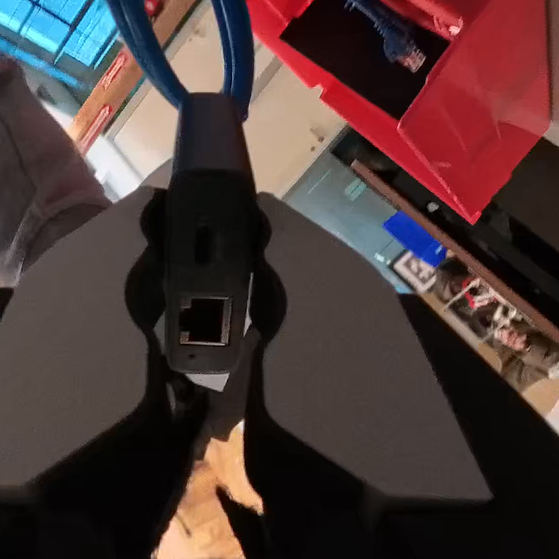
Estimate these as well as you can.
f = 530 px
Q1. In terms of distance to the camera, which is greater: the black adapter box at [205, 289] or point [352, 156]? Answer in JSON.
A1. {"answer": "point [352, 156]"}

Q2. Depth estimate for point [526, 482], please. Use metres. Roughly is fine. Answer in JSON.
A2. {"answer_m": 0.07}

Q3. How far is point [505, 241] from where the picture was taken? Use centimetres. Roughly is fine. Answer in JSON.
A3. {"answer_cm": 176}

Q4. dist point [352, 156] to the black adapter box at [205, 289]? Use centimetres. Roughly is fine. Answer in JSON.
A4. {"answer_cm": 452}

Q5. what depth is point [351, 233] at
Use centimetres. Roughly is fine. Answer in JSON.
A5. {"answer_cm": 437}

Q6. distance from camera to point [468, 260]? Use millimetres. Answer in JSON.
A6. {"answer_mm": 1770}

